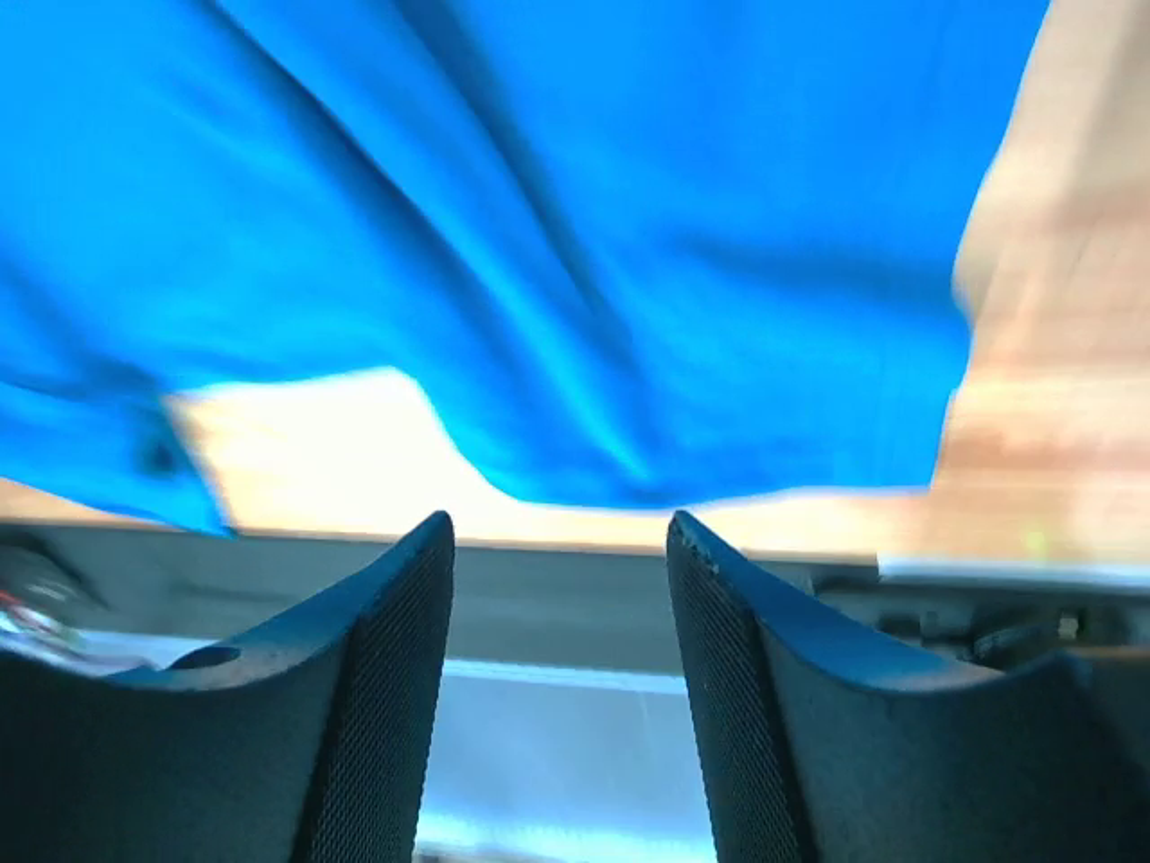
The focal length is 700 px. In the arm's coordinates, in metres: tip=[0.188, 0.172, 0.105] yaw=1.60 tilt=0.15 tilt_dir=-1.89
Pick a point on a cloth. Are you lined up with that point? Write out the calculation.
Cloth: at (649, 234)
Spot straight below the gripper: (608, 274)
Offset right in the image: about 0.011 m
Offset up in the image: about 0.015 m
Image right, in the arm's axes = (cos(yaw), sin(yaw)) = (cos(1.60), sin(1.60)) = (-0.029, 1.000)
Image up, in the arm's axes = (-sin(yaw), cos(yaw)) = (-1.000, -0.029)
Move = offset right * image right + offset up * image up = 0.011 * (-0.029, 1.000) + 0.015 * (-1.000, -0.029) = (-0.015, 0.011) m
Target = tip + move = (0.188, 0.172) + (-0.015, 0.011) = (0.173, 0.183) m
Length of the move = sqrt((-0.015)^2 + 0.011^2) = 0.019 m
Lined up (within 0.02 m)? 0.019 < 0.02, so yes
